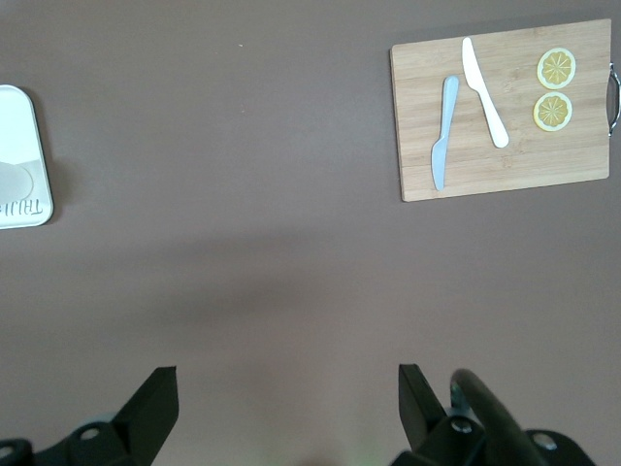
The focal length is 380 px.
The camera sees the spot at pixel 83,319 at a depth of 641 millimeters.
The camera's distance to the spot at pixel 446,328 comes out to 645 millimeters.
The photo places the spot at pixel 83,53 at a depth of 578 millimeters.
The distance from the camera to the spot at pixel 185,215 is 615 millimeters.
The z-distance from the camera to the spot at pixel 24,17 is 570 millimeters.
